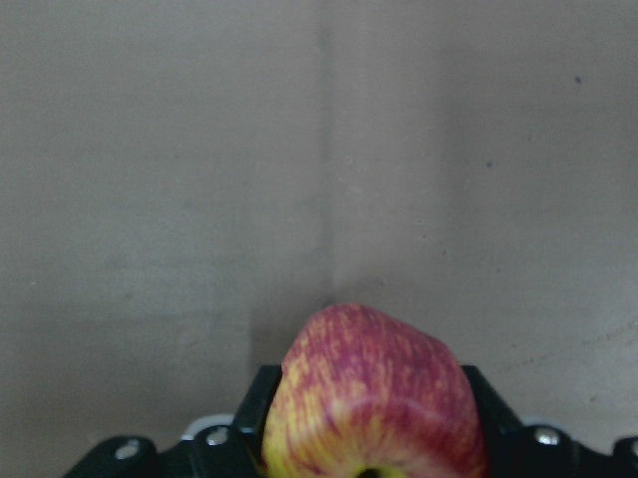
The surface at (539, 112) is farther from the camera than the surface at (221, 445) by 7.3cm.
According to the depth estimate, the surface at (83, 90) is 16.2cm from the camera.
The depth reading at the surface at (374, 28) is 16.8cm.
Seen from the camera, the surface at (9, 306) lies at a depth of 16.5cm.
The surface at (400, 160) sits 17.2cm from the camera.
